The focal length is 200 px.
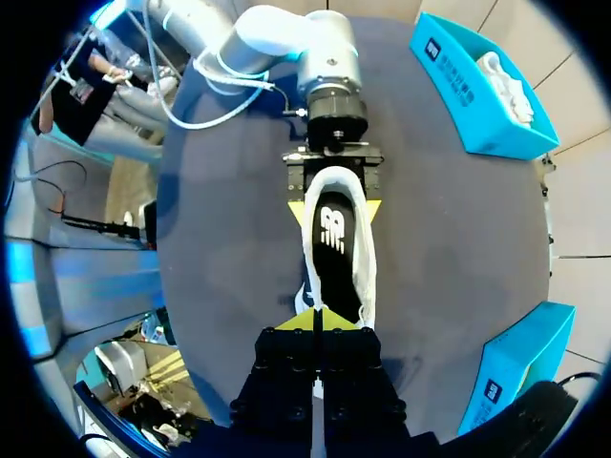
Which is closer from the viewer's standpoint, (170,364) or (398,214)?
(398,214)

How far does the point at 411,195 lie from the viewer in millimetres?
300

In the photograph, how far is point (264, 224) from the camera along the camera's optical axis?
0.998ft

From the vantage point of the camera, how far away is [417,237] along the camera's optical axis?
295mm

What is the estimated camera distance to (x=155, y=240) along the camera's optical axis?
75.0 cm

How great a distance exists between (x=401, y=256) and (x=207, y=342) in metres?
0.376

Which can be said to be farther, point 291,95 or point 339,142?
point 291,95

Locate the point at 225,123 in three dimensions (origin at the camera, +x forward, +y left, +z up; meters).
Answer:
(0.321, 0.183, 0.219)

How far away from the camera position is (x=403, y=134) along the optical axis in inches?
12.09

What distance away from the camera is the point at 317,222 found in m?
0.258

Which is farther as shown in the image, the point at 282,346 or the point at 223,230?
the point at 223,230

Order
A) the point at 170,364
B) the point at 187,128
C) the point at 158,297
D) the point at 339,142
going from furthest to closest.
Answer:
the point at 170,364, the point at 158,297, the point at 187,128, the point at 339,142

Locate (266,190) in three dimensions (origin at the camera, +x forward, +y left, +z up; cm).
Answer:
(30.8, 8.3, 7.1)

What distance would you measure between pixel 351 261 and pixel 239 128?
1.018 ft

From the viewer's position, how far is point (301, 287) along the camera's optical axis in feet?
0.969

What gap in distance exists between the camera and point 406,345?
0.929 feet

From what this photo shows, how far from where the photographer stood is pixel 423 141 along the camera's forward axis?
305mm

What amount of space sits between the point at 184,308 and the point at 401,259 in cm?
39.6

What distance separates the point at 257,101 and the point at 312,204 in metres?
0.281

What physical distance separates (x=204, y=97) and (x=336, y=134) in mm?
377

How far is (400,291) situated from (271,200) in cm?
24.9

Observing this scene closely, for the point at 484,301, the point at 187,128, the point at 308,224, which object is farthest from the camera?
the point at 187,128

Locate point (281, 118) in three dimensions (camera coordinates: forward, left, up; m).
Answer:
(0.317, 0.068, 0.211)
